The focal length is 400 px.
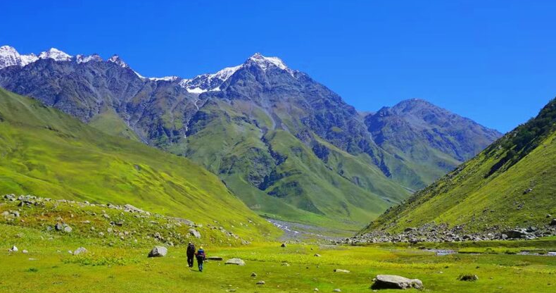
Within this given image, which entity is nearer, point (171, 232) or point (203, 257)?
point (203, 257)

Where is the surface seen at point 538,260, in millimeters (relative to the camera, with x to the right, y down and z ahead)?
(40420, 17868, 63718)

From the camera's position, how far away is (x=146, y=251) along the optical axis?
5188cm

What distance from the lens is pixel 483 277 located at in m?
41.0

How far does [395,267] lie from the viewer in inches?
2047

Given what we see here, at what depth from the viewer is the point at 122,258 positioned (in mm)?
38848

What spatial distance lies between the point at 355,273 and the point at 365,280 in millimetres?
5052

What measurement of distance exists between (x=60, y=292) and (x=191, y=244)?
1774 cm

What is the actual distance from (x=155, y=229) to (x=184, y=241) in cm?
527

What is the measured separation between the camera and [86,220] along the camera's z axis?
57.4 m

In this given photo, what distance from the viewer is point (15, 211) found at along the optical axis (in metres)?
54.0

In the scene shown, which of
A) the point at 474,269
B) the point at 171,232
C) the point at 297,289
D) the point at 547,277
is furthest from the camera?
the point at 171,232

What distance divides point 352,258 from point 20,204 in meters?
53.9

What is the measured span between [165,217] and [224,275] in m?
38.0

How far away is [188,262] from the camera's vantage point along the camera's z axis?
133 feet

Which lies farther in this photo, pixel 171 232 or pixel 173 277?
pixel 171 232

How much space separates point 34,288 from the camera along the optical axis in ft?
79.8

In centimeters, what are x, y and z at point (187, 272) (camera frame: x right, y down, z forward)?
(-869, 1212, 3694)

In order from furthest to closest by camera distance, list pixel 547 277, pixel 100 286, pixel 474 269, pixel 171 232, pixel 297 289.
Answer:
1. pixel 171 232
2. pixel 474 269
3. pixel 547 277
4. pixel 297 289
5. pixel 100 286

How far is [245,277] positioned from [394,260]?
41743 millimetres

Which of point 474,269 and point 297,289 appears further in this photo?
point 474,269

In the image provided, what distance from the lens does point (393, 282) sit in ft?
114

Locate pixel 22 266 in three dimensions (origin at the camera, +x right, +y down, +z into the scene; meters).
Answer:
(-21.38, 10.04, 31.42)
